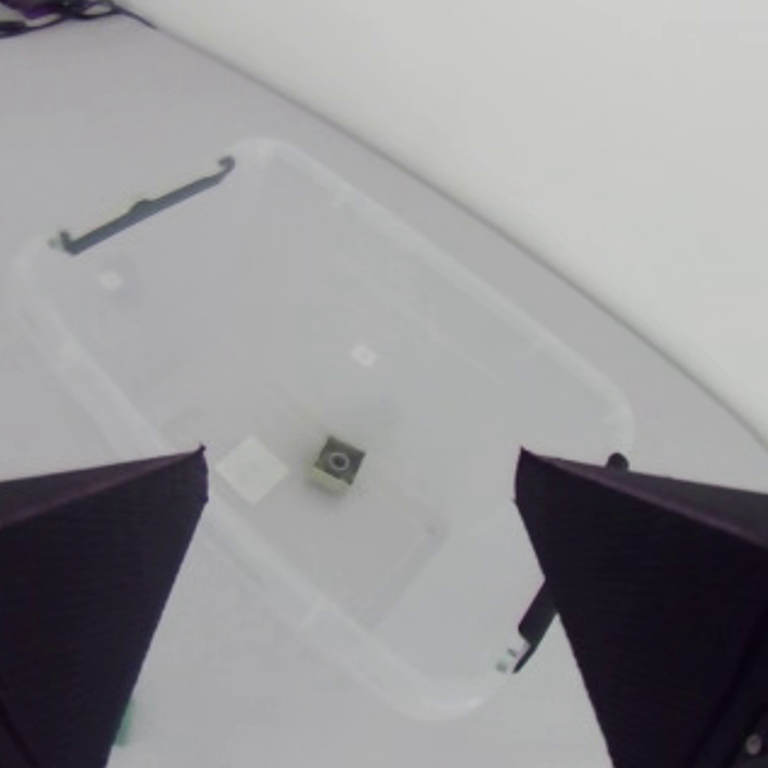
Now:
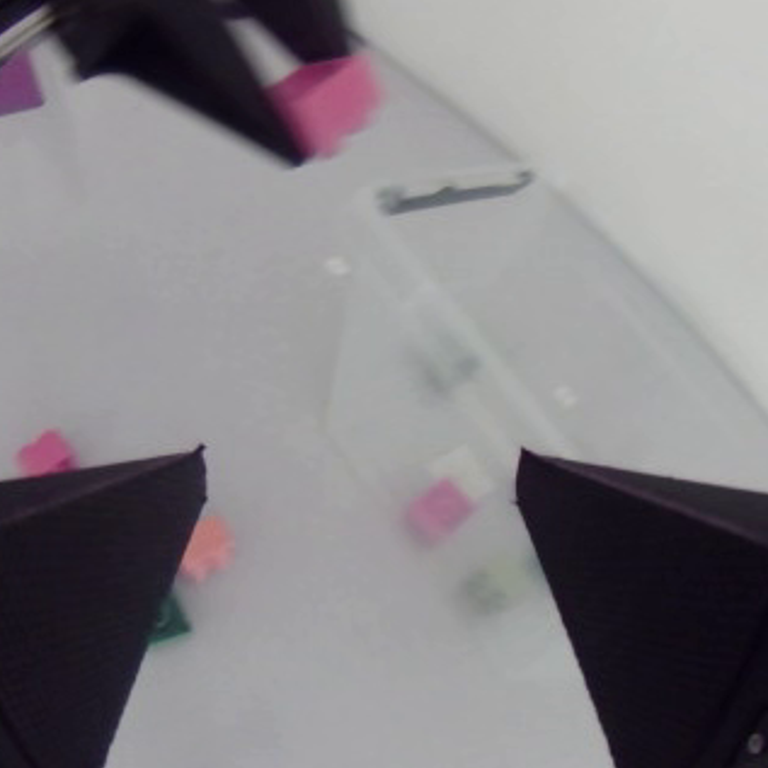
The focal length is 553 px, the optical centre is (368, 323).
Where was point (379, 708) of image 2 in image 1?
[210, 711]
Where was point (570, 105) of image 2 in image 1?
[353, 41]
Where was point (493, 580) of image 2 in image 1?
[300, 570]
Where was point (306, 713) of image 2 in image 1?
[146, 724]
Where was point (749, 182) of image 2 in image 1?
[553, 84]
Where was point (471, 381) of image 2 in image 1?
[123, 432]
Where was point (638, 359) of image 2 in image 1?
[455, 295]
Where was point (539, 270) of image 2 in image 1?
[334, 224]
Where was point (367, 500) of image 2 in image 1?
hidden
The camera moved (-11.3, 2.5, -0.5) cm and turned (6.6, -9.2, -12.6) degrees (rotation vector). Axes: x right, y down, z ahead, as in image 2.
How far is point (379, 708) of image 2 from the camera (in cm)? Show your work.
In image 1: (210, 711)
Lens distortion: too large to triangulate
Depth ≈ 25.8 cm
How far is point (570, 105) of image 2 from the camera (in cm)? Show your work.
In image 1: (353, 41)
Lens distortion: too large to triangulate
Depth ≈ 64.8 cm
